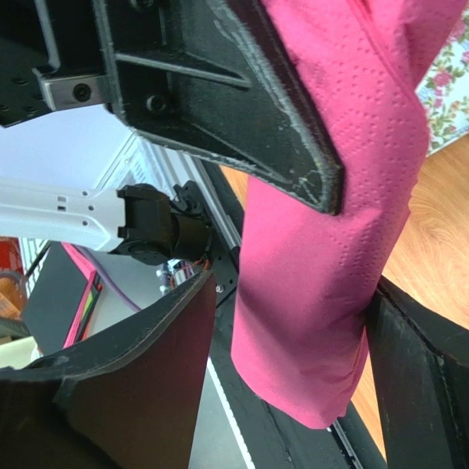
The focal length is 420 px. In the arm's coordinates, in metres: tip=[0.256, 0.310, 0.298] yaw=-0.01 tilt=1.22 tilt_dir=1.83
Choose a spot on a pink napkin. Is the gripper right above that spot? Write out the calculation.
Pink napkin: pixel (364, 44)
Where the gripper would land: (286, 281)
Offset right in the image ≈ 0.062 m
Offset up in the image ≈ 0.034 m
Image right, in the arm's axes = (cos(yaw), sin(yaw)) = (cos(-0.01), sin(-0.01)) = (1.000, -0.010)
Image up, in the arm's axes = (-sin(yaw), cos(yaw)) = (0.010, 1.000)
Move = offset right · image right + offset up · image up = 0.062 · (1.000, -0.010) + 0.034 · (0.010, 1.000) = (0.062, 0.033) m
New position = tip + move = (0.256, 0.310) + (0.062, 0.033) = (0.318, 0.343) m
Distance to move = √(0.062² + 0.033²) = 0.070 m
Lined up (within 0.02 m)? 0.070 ≥ 0.02, so no
